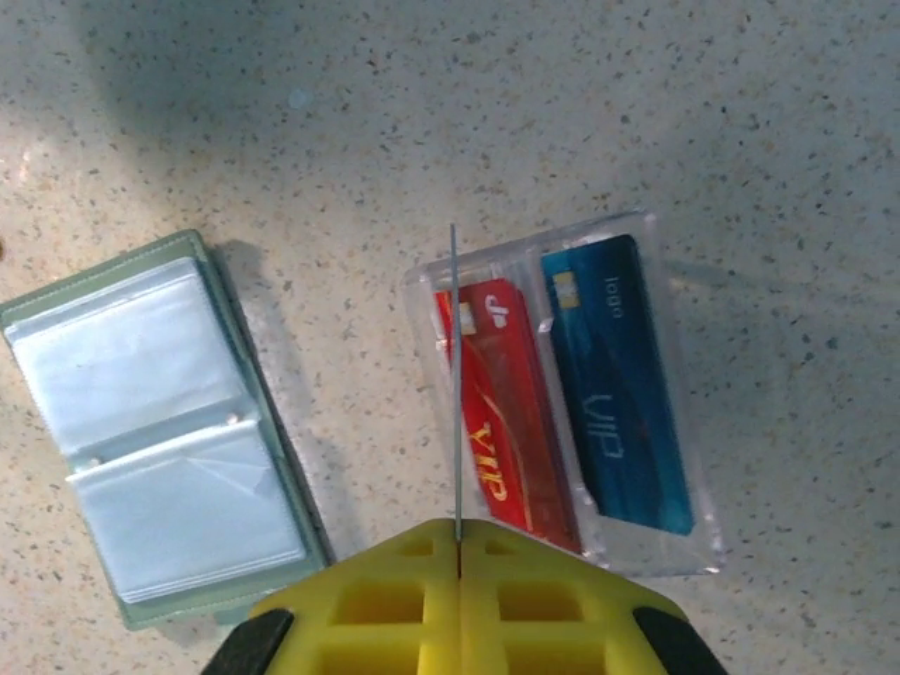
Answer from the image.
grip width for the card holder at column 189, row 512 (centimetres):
6.4
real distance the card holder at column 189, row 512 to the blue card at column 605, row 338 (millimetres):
190
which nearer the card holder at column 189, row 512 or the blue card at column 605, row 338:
blue card
